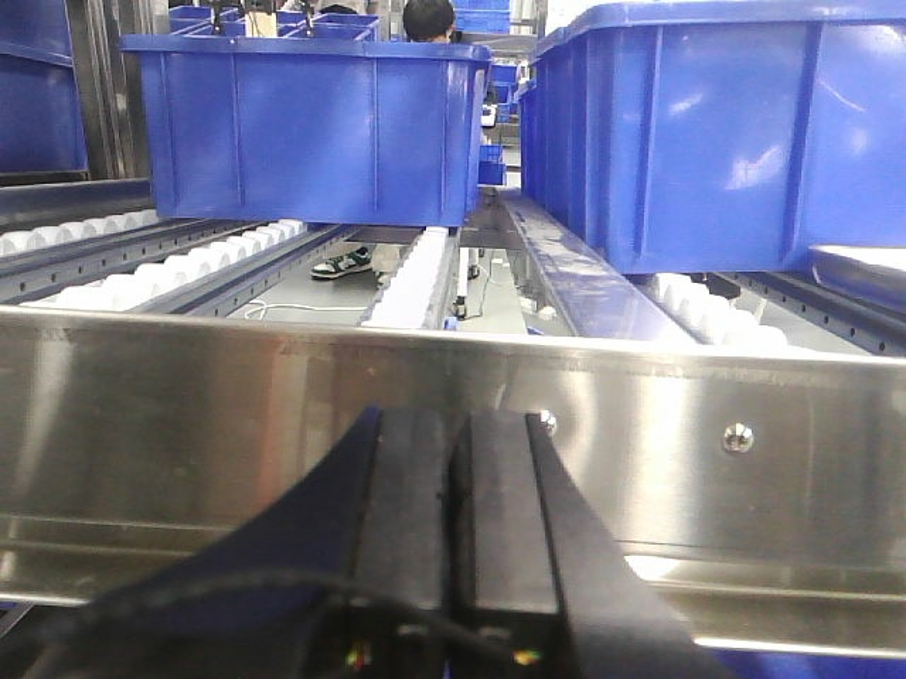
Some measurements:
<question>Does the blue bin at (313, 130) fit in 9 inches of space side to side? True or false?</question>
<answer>true</answer>
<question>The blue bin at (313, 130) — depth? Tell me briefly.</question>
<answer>In this image, the depth of the blue bin at (313, 130) is roughly 68.1 centimetres.</answer>
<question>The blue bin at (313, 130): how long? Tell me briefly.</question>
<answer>Measured end to end, the blue bin at (313, 130) is approximately 33.0 centimetres.</answer>
